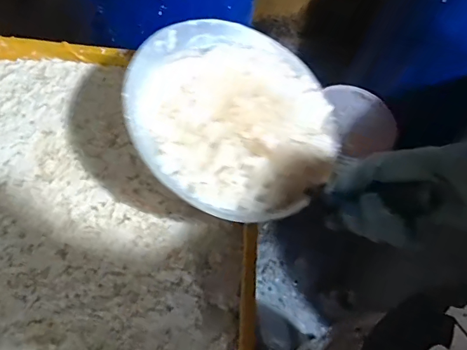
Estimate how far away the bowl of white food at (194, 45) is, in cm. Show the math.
Edge pixels: (222, 20), (222, 219)
Real size: about 29.9 cm
Size in pixels = 219 - 20 = 199 px
Focal length: about 420 px
Depth = focal length * real size / size in pixels = 420 * 29.9 / 199 = 63.1 cm
